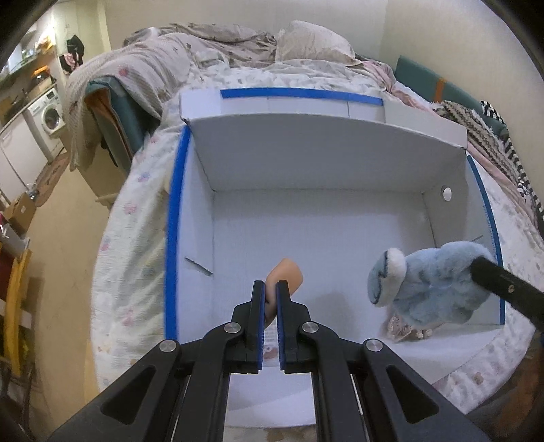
depth to the spot at pixel (140, 115): 36.9 cm
real distance the spot at pixel (143, 334) to the peach toy at (285, 273): 20.0 cm
sensor-to-peach toy at (285, 273) distance: 13.5 cm
the open box at (316, 238) camera depth: 24.7 cm
the spot at pixel (381, 285) or the spot at pixel (183, 374) farther away: the spot at pixel (381, 285)
